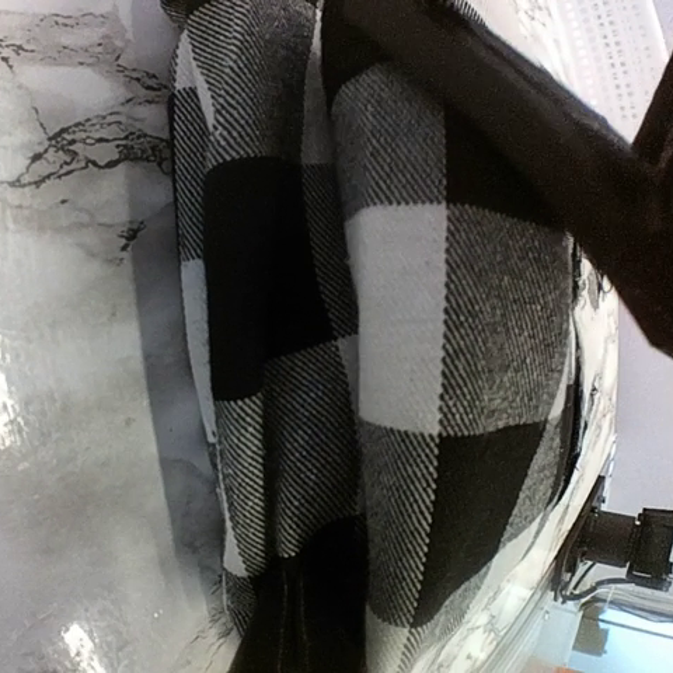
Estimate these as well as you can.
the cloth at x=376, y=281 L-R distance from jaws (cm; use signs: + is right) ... 1.0
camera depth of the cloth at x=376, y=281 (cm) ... 6.2
